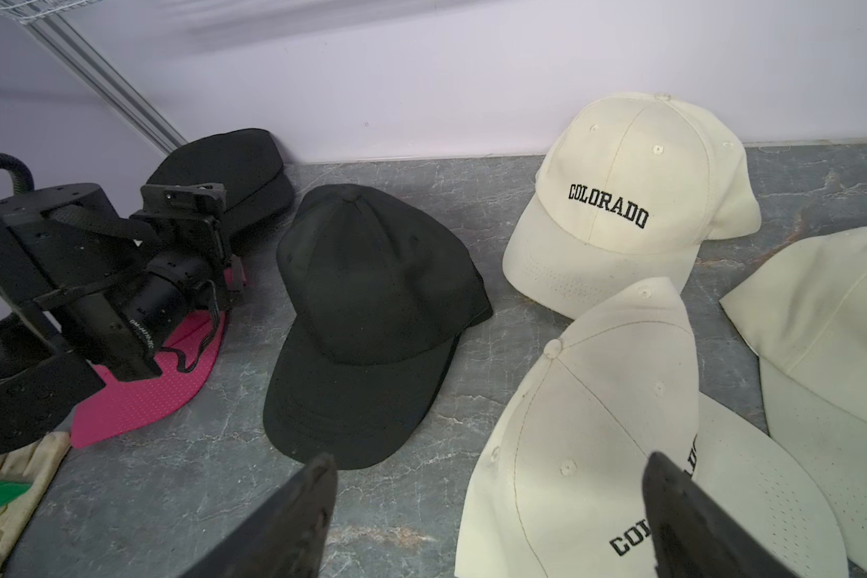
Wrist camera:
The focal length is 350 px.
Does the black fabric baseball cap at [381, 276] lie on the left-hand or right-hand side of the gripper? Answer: left
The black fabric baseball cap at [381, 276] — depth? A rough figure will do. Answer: 28 centimeters
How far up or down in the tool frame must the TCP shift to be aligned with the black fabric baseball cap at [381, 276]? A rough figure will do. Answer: down by 4 centimeters
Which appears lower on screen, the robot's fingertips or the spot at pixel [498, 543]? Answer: the spot at pixel [498, 543]
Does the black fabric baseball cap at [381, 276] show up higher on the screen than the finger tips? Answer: yes
